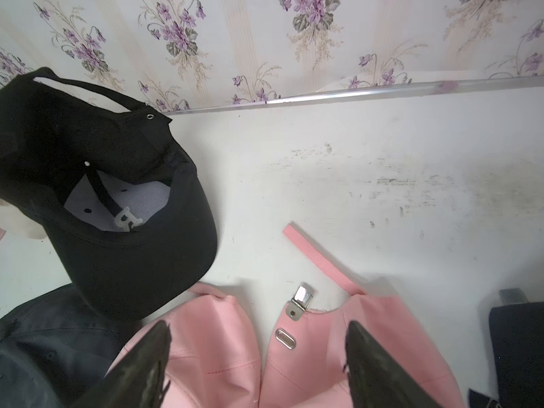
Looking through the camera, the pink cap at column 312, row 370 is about 9.4 inches away.
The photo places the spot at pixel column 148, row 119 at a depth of 10.9 inches.
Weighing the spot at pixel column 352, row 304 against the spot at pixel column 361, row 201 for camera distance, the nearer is the spot at pixel column 352, row 304.
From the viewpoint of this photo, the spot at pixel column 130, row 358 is 2.7 inches away.
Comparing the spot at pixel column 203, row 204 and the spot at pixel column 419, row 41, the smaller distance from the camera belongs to the spot at pixel column 203, row 204.
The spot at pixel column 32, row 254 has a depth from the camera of 15.2 inches.
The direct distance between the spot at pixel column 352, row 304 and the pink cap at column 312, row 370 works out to 3.0 inches.
